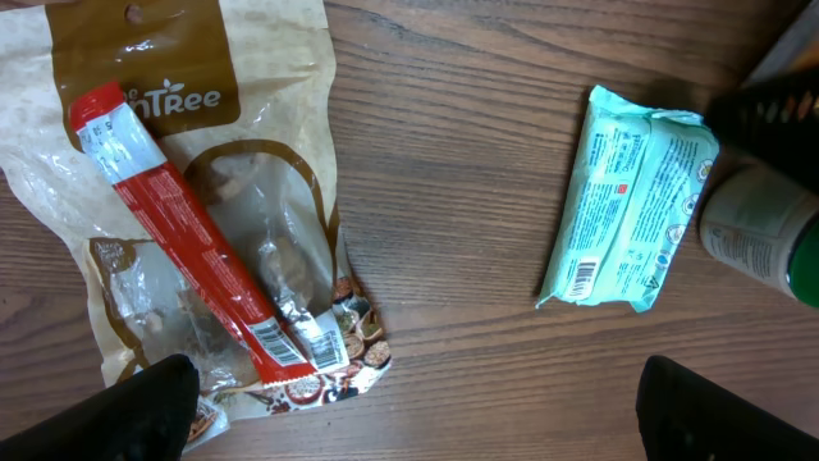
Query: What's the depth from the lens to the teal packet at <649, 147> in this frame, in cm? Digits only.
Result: 21.8
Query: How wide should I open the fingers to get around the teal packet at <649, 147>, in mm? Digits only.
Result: 71
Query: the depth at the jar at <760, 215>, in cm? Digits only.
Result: 22.8
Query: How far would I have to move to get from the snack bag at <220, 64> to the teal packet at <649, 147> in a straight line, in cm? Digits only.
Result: 21.4
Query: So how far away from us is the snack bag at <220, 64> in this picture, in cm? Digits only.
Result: 17.8
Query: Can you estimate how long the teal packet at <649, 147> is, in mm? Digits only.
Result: 116
